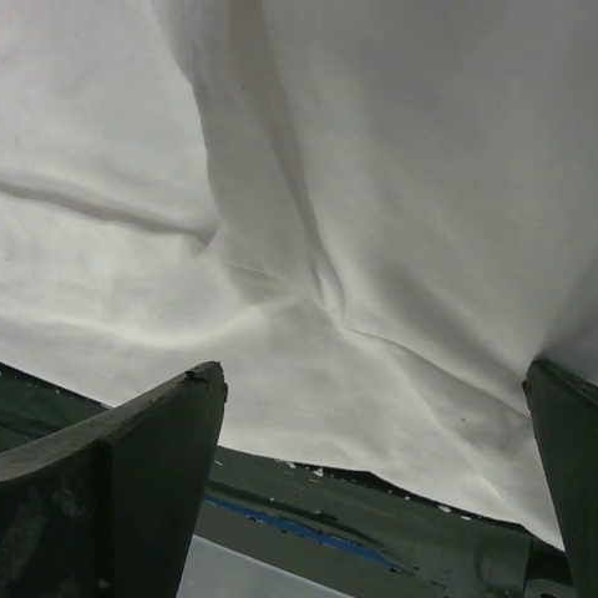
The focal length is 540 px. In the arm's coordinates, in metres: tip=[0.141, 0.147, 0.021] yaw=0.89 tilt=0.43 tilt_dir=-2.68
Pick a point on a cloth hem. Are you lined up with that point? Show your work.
Cloth hem: pixel (381, 388)
Where the gripper would land: (397, 334)
Error right in the picture: about -0.006 m
Error up in the picture: about -0.026 m
Picture right, in the arm's axes = (cos(yaw), sin(yaw)) = (cos(0.89), sin(0.89)) = (0.629, 0.777)
Picture up, in the arm's axes = (-sin(yaw), cos(yaw)) = (-0.777, 0.629)
Move = error right * picture right + error up * picture up = -0.006 * (0.629, 0.777) + (-0.026) * (-0.777, 0.629) = (0.016, -0.021) m
New position = tip + move = (0.141, 0.147) + (0.016, -0.021) = (0.157, 0.126) m
Length of the move = sqrt(0.016^2 + (-0.021)^2) = 0.026 m
Lined up (within 0.02 m)? 0.026 >= 0.02, so no
